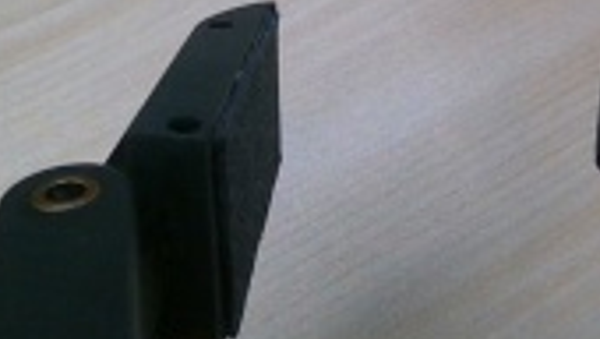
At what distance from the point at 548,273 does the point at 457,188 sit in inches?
0.89

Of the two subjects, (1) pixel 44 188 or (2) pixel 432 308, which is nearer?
(1) pixel 44 188

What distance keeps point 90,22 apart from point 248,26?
0.247 ft

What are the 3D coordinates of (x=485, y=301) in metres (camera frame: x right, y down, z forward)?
(0.033, 0.023, 0.135)

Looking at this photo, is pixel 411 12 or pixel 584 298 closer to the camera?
pixel 584 298

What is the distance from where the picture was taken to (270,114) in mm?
109

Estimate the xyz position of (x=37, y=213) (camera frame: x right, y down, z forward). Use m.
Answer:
(-0.024, 0.004, 0.074)

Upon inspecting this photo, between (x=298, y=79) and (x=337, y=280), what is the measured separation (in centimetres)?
4.2

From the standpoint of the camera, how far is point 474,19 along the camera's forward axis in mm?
160

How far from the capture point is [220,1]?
16.6cm

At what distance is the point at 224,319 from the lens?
8.7cm

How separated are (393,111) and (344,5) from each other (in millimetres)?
28

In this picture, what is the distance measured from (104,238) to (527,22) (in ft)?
0.381

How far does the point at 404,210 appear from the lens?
144mm

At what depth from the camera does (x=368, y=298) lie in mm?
138

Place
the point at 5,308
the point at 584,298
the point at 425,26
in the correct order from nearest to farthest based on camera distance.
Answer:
1. the point at 5,308
2. the point at 584,298
3. the point at 425,26

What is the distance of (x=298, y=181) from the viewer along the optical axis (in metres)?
0.148

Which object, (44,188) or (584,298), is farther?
(584,298)

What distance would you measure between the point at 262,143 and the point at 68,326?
45 mm

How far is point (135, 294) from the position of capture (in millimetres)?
65

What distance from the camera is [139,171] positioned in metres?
0.080

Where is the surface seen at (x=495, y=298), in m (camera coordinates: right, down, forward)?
(0.035, 0.022, 0.136)

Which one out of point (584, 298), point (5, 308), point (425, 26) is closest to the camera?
point (5, 308)
